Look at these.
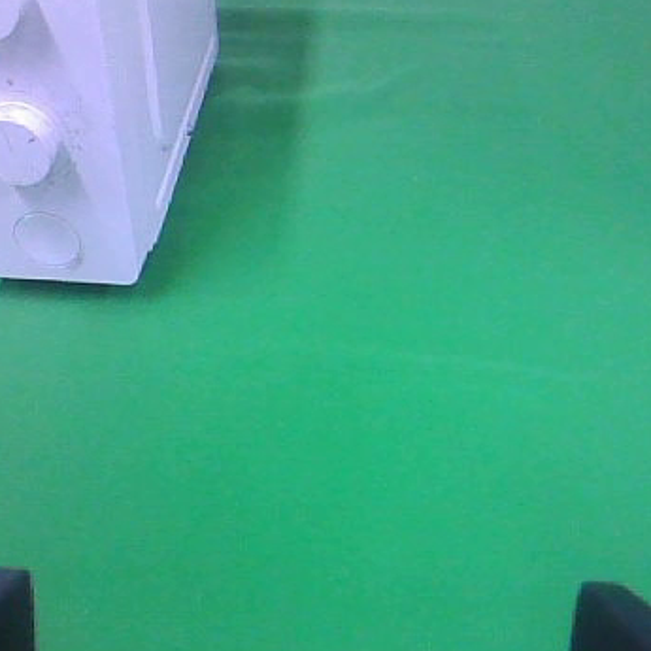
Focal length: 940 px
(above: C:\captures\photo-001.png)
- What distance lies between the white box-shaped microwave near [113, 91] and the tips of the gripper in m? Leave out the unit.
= 0.394
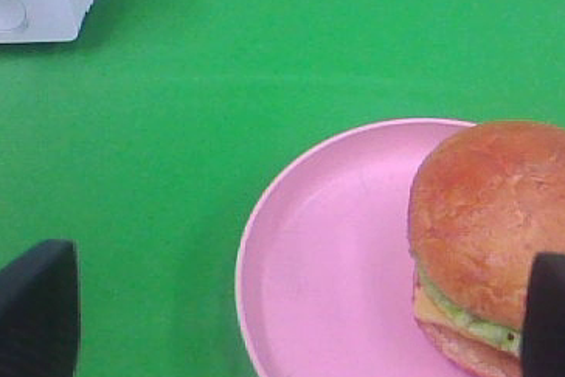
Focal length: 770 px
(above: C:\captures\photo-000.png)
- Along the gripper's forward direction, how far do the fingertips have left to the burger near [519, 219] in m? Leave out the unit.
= 0.180
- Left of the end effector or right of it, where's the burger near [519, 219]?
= right
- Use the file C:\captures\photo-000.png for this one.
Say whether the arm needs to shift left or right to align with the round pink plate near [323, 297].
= right
